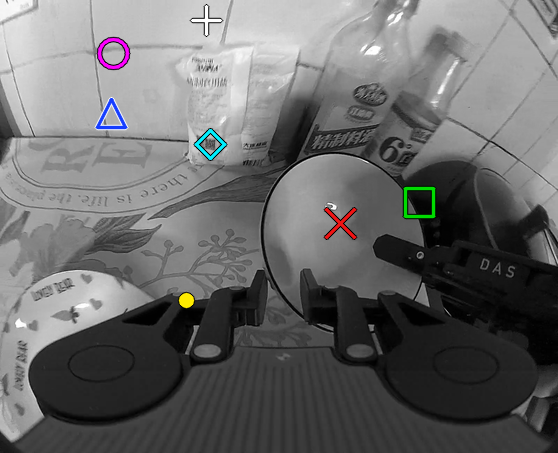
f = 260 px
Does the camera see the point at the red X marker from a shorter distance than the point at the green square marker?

Yep

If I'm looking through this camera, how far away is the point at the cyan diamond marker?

Around 0.270 m

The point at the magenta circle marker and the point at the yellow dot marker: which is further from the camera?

The point at the magenta circle marker

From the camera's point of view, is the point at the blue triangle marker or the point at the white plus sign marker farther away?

The point at the blue triangle marker

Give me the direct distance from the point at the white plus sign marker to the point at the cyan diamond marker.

Around 0.137 m

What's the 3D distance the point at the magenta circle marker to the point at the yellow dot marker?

Around 0.284 m

